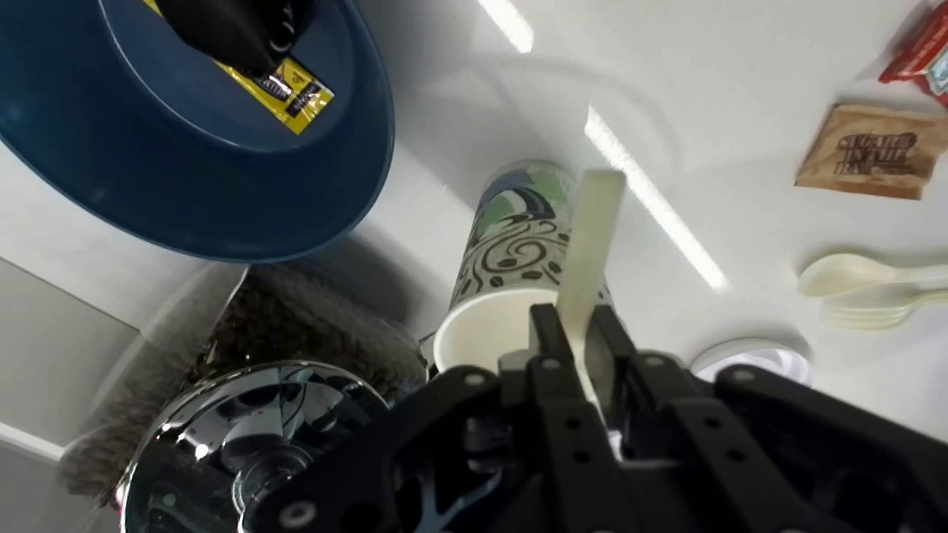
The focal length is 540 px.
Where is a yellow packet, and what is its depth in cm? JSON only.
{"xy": [291, 93], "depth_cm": 27.6}
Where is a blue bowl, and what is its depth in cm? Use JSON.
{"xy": [133, 124], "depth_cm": 28.2}
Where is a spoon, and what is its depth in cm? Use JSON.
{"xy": [844, 272], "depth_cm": 33.7}
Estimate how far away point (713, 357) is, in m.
0.396
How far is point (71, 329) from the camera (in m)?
0.403
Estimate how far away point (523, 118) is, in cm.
28.6
